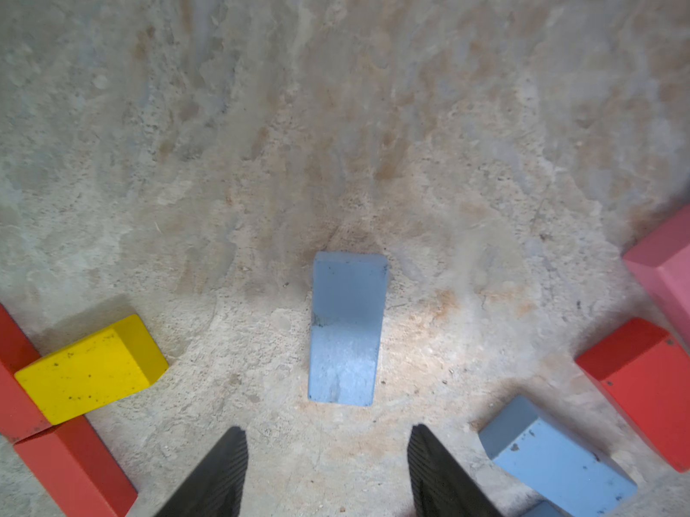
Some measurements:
the marbled tabletop at <331, 134> depth value (centimeters) = 10.4
viewer distance to the surface at <380, 160> (centimeters) = 10.6
the surface at <660, 369> z distance from camera (centimeters) = 11.5
depth reading for the light blue rectangular block at <346, 330> (centimeters) = 11.0
the surface at <428, 365> distance to camera (centimeters) = 12.8
